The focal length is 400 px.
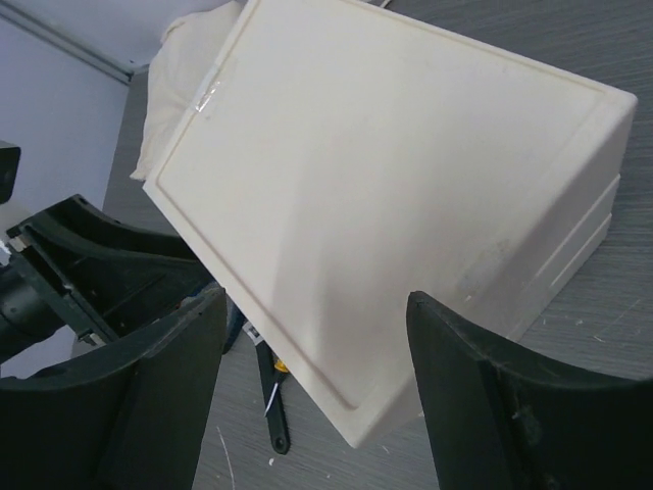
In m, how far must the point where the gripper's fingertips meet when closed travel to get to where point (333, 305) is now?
0.038

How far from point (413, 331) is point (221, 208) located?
14.7cm

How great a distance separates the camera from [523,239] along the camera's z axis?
0.149m

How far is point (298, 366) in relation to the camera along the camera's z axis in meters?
0.188

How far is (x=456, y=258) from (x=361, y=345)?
55mm

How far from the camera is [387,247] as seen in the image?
17.6 centimetres

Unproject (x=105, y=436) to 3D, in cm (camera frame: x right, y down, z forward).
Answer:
(-3.6, 3.1, 6.7)

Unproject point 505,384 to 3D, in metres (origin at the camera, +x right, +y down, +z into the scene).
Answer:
(0.032, 0.023, 0.069)

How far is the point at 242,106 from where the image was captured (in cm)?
24.6

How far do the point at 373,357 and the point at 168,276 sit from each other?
0.590ft

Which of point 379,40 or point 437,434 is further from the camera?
point 379,40

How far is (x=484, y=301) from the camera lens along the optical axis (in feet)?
0.535

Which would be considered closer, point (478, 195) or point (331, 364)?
point (478, 195)

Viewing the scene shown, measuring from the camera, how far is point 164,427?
0.091 m

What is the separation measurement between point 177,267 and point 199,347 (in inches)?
7.29

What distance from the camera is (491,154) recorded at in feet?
0.521

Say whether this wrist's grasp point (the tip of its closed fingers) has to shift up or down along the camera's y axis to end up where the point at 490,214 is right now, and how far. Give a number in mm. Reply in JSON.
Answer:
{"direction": "up", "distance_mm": 31}

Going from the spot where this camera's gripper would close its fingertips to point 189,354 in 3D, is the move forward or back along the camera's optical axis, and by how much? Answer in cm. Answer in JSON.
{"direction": "back", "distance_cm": 4.2}

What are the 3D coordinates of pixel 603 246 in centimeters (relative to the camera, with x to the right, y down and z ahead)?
(23.6, -0.3, 33.1)

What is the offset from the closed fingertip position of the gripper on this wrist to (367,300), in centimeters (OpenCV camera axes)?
(2.3, 0.5, 2.7)

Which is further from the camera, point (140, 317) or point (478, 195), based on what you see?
point (140, 317)

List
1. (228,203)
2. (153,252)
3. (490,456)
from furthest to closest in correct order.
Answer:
(153,252)
(228,203)
(490,456)

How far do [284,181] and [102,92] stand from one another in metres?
0.804

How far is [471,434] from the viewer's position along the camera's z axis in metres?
0.084

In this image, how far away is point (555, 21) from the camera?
0.383 metres

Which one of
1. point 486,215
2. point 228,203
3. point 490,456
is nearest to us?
point 490,456

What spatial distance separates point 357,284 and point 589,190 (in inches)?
4.18
